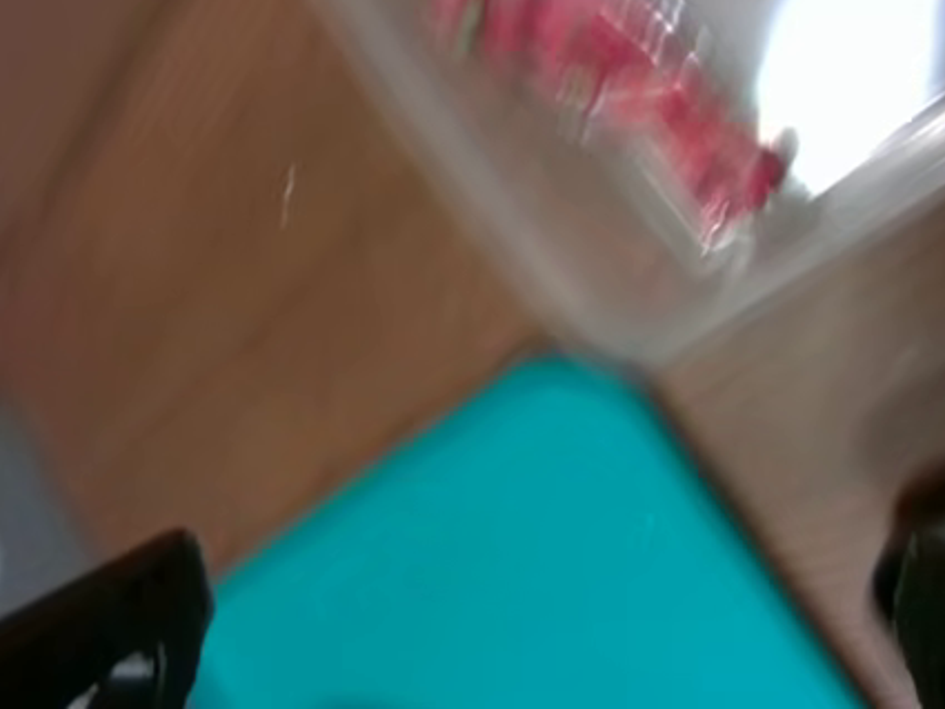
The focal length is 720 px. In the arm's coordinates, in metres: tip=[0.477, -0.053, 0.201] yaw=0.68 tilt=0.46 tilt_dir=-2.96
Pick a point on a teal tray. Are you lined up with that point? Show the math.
Teal tray: pixel (523, 574)
Going straight down, the gripper lands at: (764, 294)
Offset right in the picture ≈ -0.106 m
Offset up in the picture ≈ -0.152 m
Picture right, in the arm's axes = (cos(yaw), sin(yaw)) = (cos(0.68), sin(0.68)) = (0.778, 0.629)
Picture up, in the arm's axes = (-sin(yaw), cos(yaw)) = (-0.629, 0.778)
Move = offset right · picture right + offset up · picture up = -0.106 · (0.778, 0.629) + (-0.152) · (-0.629, 0.778) = (0.013, -0.185) m
Target = tip + move = (0.477, -0.053) + (0.013, -0.185) = (0.490, -0.238) m
Length of the move = √(0.013² + (-0.185)²) = 0.185 m
Lined up (within 0.02 m)? 0.185 ≥ 0.02, so no
